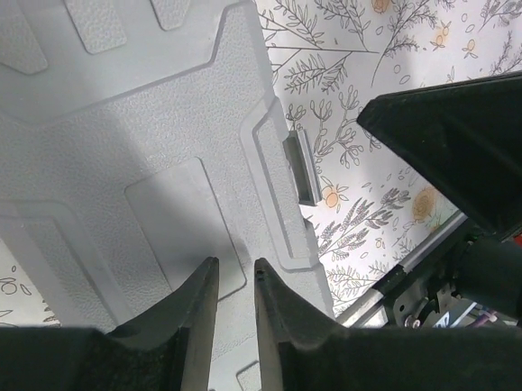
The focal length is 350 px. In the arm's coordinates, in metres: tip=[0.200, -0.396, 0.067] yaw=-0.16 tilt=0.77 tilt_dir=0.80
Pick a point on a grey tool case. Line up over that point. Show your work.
Grey tool case: at (119, 128)
Going straight down, the gripper lands at: (227, 259)
Offset right in the picture ≈ -0.040 m
Offset up in the picture ≈ 0.056 m
Picture right, in the arm's axes = (cos(yaw), sin(yaw)) = (cos(-0.16), sin(-0.16)) = (0.987, -0.159)
Picture up, in the arm's axes = (-sin(yaw), cos(yaw)) = (0.159, 0.987)
Move = offset right × picture right + offset up × picture up = -0.040 × (0.987, -0.159) + 0.056 × (0.159, 0.987) = (-0.031, 0.062) m
New position = tip + move = (0.200, -0.396) + (-0.031, 0.062) = (0.169, -0.334) m
Distance to move = √((-0.031)² + 0.062²) = 0.069 m
Lined up to begin with (within 0.02 m)? 0.069 ≥ 0.02, so no
